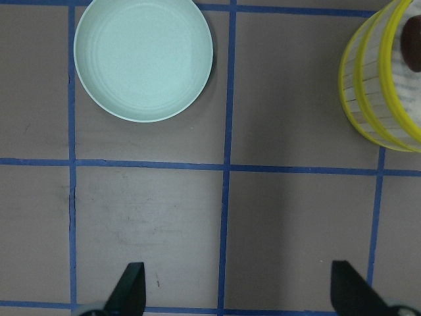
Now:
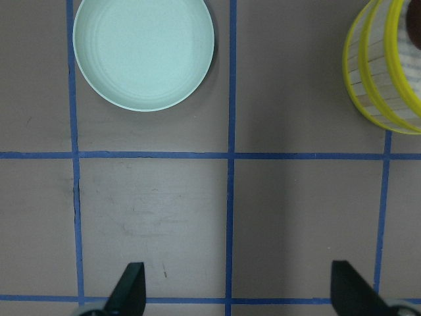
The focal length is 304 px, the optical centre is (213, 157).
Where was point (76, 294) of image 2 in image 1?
[69, 301]
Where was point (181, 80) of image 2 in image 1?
[180, 92]
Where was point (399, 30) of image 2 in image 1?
[393, 51]
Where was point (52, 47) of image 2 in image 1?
[53, 55]
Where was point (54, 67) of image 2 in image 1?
[54, 75]
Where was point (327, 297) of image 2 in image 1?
[319, 309]
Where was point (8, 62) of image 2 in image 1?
[8, 69]
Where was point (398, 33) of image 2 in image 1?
[392, 54]
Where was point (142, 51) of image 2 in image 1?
[141, 63]
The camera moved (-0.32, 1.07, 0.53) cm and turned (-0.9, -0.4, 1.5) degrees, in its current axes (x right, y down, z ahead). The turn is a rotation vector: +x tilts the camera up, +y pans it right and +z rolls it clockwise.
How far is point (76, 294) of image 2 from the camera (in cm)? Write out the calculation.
Same point in image 1: (69, 301)
Lens distortion: small
Corrected for the turn = (69, 301) rotated by (0.9, 0.4, -1.5) degrees = (76, 298)
Disparity in y = 298 - 294 = 4 px, too small to triangulate
Depth by eye ~ 49.6 cm
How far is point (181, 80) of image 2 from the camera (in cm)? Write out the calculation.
Same point in image 1: (180, 92)
Lens distortion: small
Corrected for the turn = (180, 92) rotated by (0.9, 0.4, -1.5) degrees = (180, 88)
Disparity in y = 88 - 80 = 8 px, too small to triangulate
Depth by eye ~ 45.3 cm
